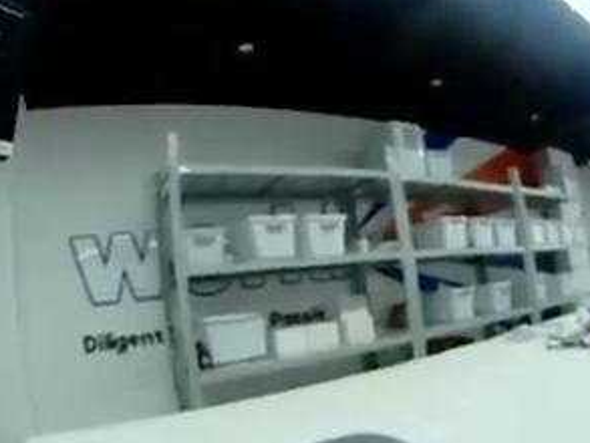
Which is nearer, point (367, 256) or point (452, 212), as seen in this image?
point (367, 256)

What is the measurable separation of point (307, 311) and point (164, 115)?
1.718 m

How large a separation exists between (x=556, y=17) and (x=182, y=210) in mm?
3094

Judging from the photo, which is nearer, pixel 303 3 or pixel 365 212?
pixel 303 3

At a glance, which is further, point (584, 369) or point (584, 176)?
point (584, 176)

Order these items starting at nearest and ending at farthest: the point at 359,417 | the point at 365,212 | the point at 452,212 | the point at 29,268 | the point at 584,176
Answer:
1. the point at 359,417
2. the point at 29,268
3. the point at 365,212
4. the point at 452,212
5. the point at 584,176

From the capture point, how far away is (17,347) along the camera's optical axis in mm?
2087

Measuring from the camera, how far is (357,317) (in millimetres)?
2717

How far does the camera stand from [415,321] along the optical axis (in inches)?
103.59

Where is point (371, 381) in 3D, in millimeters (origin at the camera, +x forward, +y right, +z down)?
(1120, 212, 442)

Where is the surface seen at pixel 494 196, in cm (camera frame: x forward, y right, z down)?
(351.5, 174.9, -27.4)

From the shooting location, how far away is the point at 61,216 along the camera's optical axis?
7.935 ft

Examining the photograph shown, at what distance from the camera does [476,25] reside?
276.9 cm

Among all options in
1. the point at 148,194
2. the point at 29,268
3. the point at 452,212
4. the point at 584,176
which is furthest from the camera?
the point at 584,176

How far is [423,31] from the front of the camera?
2.852 metres

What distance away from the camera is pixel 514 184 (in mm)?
3460

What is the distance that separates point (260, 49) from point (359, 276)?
1.825 metres

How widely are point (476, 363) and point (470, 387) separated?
0.292 meters

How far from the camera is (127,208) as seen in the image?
2.617 metres

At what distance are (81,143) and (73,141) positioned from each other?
6.1 cm

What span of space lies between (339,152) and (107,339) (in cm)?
222.2

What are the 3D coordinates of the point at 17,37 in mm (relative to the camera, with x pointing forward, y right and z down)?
(414, -341, -244)

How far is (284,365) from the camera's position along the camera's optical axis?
7.723 ft
